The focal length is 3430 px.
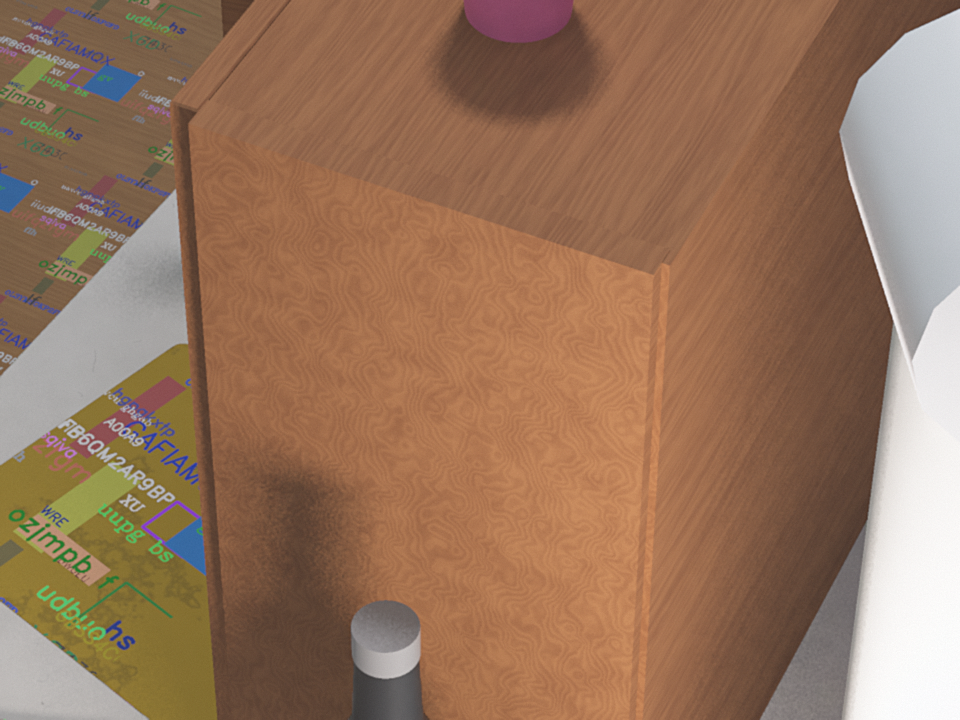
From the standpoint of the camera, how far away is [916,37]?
1.16m

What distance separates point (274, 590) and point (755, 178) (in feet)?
1.08

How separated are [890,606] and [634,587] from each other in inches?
10.61

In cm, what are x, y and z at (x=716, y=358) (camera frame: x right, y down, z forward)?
(10.3, -0.1, 150.0)

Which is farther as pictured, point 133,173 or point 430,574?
point 133,173

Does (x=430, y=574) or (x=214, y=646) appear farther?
(x=214, y=646)

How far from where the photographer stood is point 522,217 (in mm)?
1401

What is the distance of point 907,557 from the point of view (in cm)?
122.9

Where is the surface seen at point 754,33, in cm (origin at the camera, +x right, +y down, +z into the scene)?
(11.9, -14.1, 148.5)

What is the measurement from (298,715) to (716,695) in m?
0.21

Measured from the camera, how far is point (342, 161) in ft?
4.67

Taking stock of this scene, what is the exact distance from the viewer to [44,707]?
6.030ft

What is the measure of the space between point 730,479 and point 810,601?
0.922 feet

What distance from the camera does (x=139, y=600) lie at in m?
1.89

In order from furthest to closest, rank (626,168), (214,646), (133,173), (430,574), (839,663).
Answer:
(133,173) > (839,663) > (214,646) > (430,574) > (626,168)

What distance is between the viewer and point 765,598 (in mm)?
1750

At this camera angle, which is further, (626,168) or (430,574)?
(430,574)

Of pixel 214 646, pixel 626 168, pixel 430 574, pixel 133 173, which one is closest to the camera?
pixel 626 168

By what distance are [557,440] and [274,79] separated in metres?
0.20

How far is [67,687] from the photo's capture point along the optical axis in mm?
1848

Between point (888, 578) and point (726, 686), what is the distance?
49.0 cm

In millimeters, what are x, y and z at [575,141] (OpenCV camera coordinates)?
(40, -91, 1435)

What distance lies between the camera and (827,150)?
156.9cm
